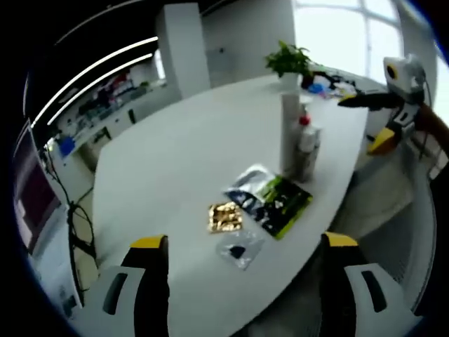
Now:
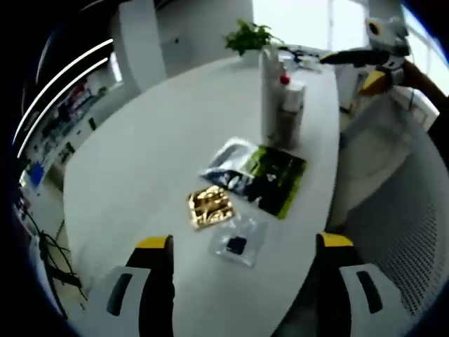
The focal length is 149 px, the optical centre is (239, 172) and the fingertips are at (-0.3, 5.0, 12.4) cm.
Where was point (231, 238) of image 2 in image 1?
[234, 245]
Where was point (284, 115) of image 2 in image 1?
[299, 154]
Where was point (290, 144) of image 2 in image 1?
[303, 177]
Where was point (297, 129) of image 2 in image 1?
[311, 165]
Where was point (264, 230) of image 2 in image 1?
[261, 245]
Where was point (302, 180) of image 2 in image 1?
[304, 211]
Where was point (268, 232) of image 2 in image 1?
[264, 247]
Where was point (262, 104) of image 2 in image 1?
[281, 141]
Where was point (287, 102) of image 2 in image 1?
[302, 144]
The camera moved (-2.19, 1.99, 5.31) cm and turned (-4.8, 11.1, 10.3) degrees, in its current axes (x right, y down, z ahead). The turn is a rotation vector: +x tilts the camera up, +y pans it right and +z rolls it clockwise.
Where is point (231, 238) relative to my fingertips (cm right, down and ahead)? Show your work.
Same point in image 1: (234, 245)
Lens distortion: too large to triangulate
Depth ~ 18.1 cm
Right of the camera ~ -1.1 cm
Down from the camera ~ 8.5 cm
From the fingertips = (right, down, depth) - fingertips = (-1.1, 8.5, 18.1) - (-0.3, 5.0, 12.4) = (-0.8, 3.5, 5.7) cm
Would closing now pinch that exact spot? no
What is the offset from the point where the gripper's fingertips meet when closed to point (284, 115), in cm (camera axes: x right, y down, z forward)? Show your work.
Same point in image 1: (299, 154)
Lens distortion: small
Without the rotation = (299, 154) rotated by (4.8, -11.1, -10.3) degrees = (263, 135)
Disparity in x = 263 - 284 = -21 px
Pixels from centre = 263 - 239 = 24 px
Depth = (focal length * move right - pixels from centre * move ahead) / disparity = (149 * (-2.19) - 24 * 5.31) / (-21) = (-326.31 - 127.44) / (-21) = -453.75 / (-21) = 21.6 cm
Right of the camera ~ 7.1 cm
Down from the camera ~ -9.0 cm
From the fingertips = (right, down, depth) - fingertips = (7.1, -9.0, 21.6) - (-0.3, 5.0, 12.4) = (7.4, -14.0, 9.2) cm
Would closing now pinch that exact spot? no
